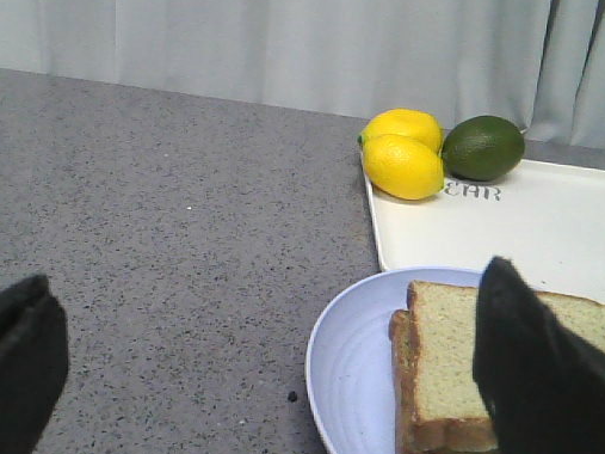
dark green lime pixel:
485,147
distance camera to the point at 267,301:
406 mm
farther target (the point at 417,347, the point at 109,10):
The point at 109,10
